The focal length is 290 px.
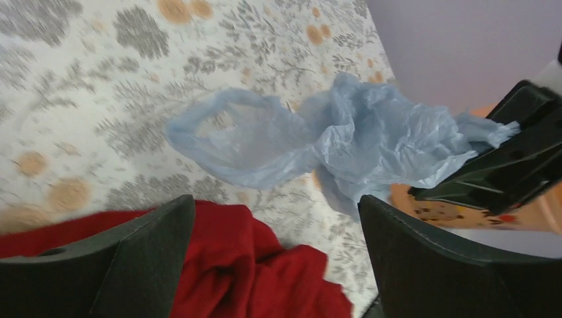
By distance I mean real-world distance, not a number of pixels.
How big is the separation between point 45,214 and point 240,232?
16.9 cm

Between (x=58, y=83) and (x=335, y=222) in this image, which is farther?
(x=335, y=222)

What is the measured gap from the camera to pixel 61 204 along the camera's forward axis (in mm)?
251

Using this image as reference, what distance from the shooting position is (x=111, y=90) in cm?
29.4

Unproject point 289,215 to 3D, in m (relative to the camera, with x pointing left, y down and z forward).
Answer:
(-0.011, 0.077, 0.410)

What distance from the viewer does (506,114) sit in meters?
0.230

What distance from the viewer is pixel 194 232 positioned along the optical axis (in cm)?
26.2

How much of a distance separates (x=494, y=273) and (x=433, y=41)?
0.763m

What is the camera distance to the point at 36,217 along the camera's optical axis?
0.239 metres

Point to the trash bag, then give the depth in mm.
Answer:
(344, 139), 216 mm

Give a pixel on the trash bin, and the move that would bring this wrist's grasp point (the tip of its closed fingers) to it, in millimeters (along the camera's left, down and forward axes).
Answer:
(457,213), offset (-309, 72, 346)

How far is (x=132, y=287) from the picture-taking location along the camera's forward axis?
0.285 ft

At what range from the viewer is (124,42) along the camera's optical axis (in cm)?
31.1

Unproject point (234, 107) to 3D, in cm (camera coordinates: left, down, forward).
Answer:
(6.5, -7.3, 38.3)

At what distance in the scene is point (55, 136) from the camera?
257 millimetres

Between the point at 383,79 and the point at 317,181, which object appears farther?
the point at 383,79

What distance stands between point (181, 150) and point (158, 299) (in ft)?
0.771

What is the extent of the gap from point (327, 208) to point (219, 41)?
29.8cm

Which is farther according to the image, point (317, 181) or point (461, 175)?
point (317, 181)
